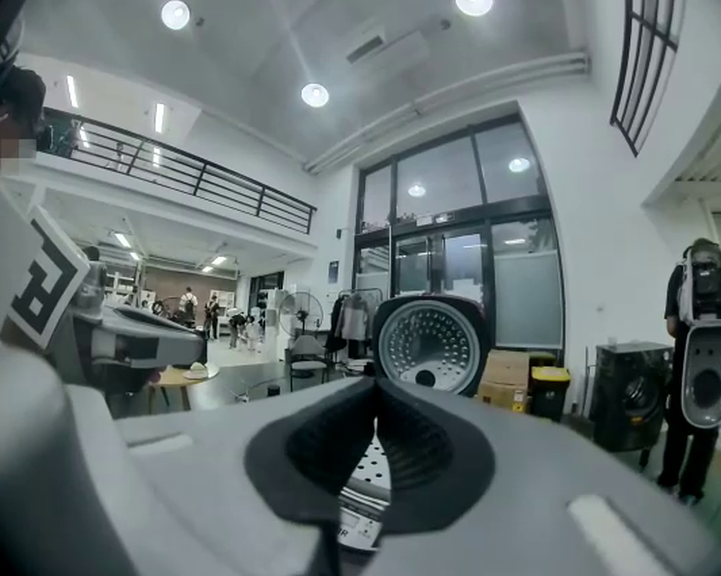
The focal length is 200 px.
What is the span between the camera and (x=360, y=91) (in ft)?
8.873

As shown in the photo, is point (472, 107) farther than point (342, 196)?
No

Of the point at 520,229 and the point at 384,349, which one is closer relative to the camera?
the point at 384,349

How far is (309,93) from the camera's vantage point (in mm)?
2687

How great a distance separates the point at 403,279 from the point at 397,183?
1.945 metres

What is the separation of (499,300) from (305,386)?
2974 mm

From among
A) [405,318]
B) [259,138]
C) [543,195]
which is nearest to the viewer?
[405,318]

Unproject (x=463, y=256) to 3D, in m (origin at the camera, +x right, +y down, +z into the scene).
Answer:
(1.498, -0.460, 2.734)

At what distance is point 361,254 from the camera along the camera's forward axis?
4.104m

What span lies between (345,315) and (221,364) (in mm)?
2648

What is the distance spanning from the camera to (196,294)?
591.9 cm

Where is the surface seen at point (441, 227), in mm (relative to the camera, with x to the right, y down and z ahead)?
(1274, -951, 2980)

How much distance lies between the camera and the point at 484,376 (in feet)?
5.953

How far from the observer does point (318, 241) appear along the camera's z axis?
14.876 ft

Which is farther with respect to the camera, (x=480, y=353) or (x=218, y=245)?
(x=218, y=245)

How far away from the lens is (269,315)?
4.592 metres

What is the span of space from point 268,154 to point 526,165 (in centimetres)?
493.0

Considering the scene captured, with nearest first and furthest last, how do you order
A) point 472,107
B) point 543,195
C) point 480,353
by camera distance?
point 480,353
point 543,195
point 472,107

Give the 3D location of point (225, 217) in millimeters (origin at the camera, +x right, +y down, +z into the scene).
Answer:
(-2316, -1174, 3054)

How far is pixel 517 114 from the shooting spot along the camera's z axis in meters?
2.151

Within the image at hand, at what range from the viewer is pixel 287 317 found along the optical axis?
13.963 ft

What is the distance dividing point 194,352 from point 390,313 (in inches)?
52.06

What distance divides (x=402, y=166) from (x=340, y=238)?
193.6cm
